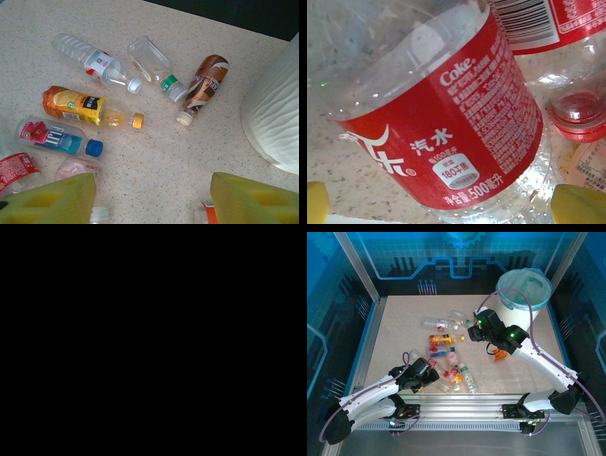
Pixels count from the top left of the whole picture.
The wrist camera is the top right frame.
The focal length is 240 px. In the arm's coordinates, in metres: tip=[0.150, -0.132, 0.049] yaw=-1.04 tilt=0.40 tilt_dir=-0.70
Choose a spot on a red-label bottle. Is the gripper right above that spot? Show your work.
Red-label bottle: pixel (442, 140)
Spot straight below the gripper: (438, 196)
Gap right in the picture ≈ -0.004 m
Gap up in the picture ≈ 0.031 m
Picture right, in the arm's axes = (cos(yaw), sin(yaw)) = (cos(-1.04), sin(-1.04)) = (0.506, -0.862)
Picture up, in the arm's axes = (-sin(yaw), cos(yaw)) = (0.862, 0.506)
Move = gap right · picture right + gap up · picture up = -0.004 · (0.506, -0.862) + 0.031 · (0.862, 0.506) = (0.025, 0.019) m
New position = tip + move = (0.150, -0.132) + (0.025, 0.019) = (0.175, -0.113) m
Distance to move = √(0.025² + 0.019²) = 0.031 m
Lined up (within 0.02 m)? 0.031 ≥ 0.02, so no
